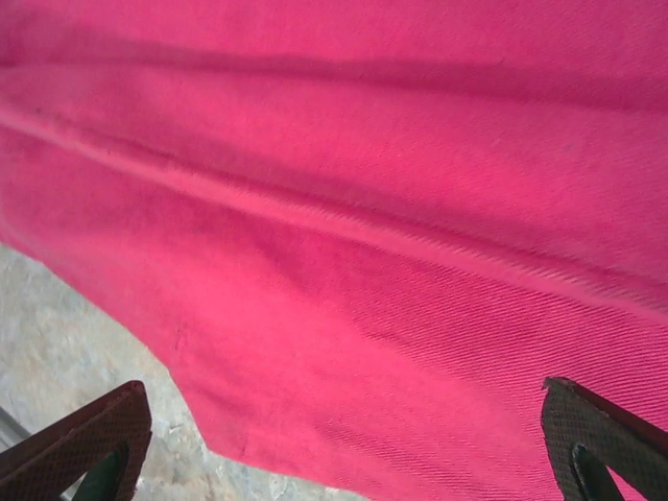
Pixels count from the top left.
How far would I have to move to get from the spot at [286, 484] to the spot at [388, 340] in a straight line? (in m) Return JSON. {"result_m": 0.141}
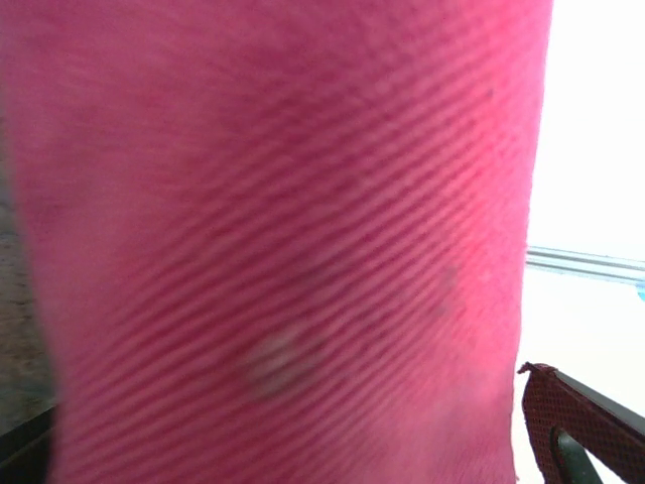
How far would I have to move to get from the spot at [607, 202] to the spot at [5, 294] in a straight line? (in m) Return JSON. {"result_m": 0.768}
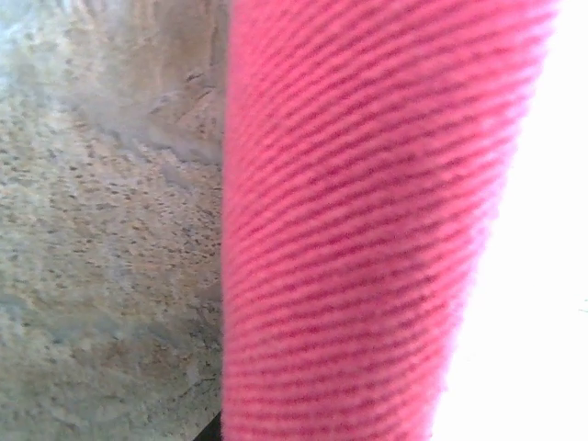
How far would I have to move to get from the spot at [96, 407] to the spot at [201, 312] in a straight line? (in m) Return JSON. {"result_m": 0.025}
